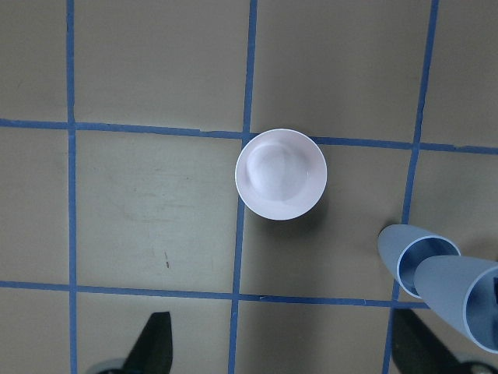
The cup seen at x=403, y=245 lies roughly 32.5 cm from the fingertips.
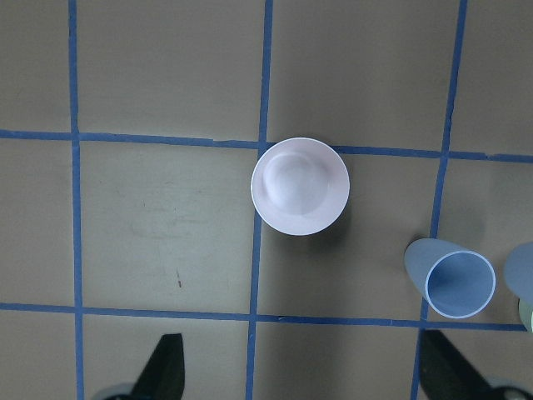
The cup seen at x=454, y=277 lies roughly 38.3 cm from the fingertips.
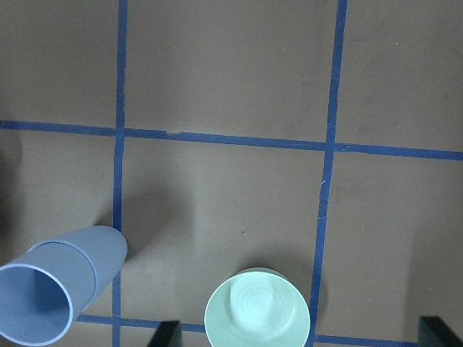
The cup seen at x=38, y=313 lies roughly 31.4 cm from the fingertips.
